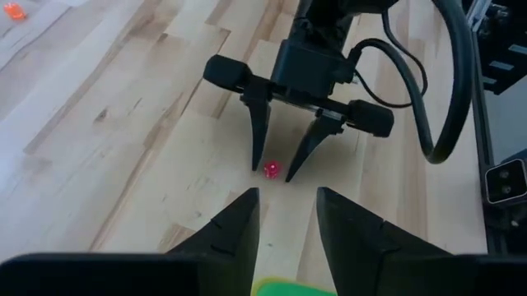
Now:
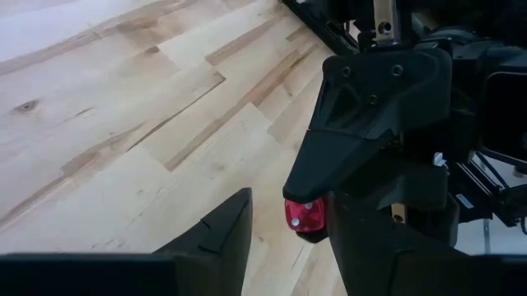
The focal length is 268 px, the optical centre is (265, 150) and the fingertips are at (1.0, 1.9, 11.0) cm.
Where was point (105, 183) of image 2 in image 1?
[176, 145]
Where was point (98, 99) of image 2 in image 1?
[142, 91]
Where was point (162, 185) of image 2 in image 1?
[215, 132]
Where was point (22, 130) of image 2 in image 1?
[105, 132]
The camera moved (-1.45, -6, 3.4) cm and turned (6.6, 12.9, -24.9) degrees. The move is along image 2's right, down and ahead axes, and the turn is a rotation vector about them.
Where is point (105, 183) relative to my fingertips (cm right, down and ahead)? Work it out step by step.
Same point in image 1: (176, 145)
Lens distortion: small
Corrected for the turn = (176, 145) rotated by (-6.6, -12.9, 24.9) degrees = (110, 121)
Disparity in y = 121 - 183 = -62 px
Pixels from centre = 121 - 150 = -29 px
Depth = (focal length * move down - pixels from centre * move ahead) / disparity = (268 * (-6) - (-29) * 3.4) / (-62) = (-1608 - (-98.6)) / (-62) = -1509.4 / (-62) = 24.3 cm
Right of the camera ~ -14.6 cm
Down from the camera ~ 3.1 cm
From the fingertips = (right, down, depth) - fingertips = (-14.6, 3.1, 24.3) - (1.0, 1.9, 11.0) = (-15.6, 1.2, 13.3) cm
Would the fingertips close on that exact spot? no
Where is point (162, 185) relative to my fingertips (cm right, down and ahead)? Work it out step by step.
Same point in image 1: (215, 132)
Lens distortion: small
Corrected for the turn = (215, 132) rotated by (-6.6, -12.9, 24.9) degrees = (158, 128)
Disparity in y = 128 - 185 = -57 px
Pixels from centre = 128 - 150 = -22 px
Depth = (focal length * move down - pixels from centre * move ahead) / disparity = (268 * (-6) - (-22) * 3.4) / (-57) = (-1608 - (-74.8)) / (-57) = -1533.2 / (-57) = 26.9 cm
Right of the camera = (x - centre x) * depth / focal length = (162 - 265) * 26.9 / 268 = -10.3 cm
Down from the camera = (y - centre y) * depth / focal length = (185 - 150) * 26.9 / 268 = 3.5 cm
From the fingertips = (right, down, depth) - fingertips = (-10.3, 3.5, 26.9) - (1.0, 1.9, 11.0) = (-11.3, 1.6, 15.9) cm
Would the fingertips close on that exact spot? no
